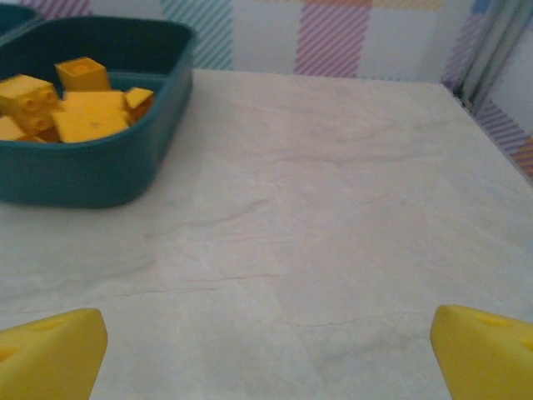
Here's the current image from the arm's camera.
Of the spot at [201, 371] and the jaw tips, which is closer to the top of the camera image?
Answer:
The jaw tips.
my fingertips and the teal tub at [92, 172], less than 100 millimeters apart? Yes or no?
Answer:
No.
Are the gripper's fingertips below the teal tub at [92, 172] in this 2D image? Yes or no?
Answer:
Yes.
